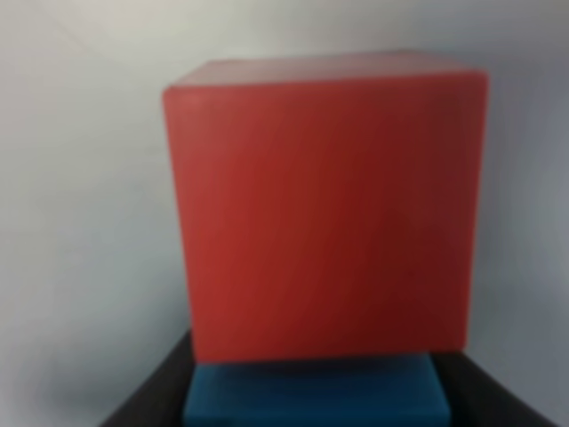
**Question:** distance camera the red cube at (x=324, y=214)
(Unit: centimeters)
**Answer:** 7.4 centimeters.

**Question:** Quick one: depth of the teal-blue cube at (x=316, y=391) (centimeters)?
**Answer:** 8.8 centimeters.

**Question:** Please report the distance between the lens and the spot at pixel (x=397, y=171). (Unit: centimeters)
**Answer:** 7.2 centimeters.

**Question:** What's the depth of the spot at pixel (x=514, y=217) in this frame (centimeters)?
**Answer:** 12.1 centimeters.

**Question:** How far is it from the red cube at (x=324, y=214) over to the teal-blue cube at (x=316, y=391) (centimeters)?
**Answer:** 3.2 centimeters.

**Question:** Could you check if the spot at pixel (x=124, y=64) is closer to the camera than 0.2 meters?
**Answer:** Yes.

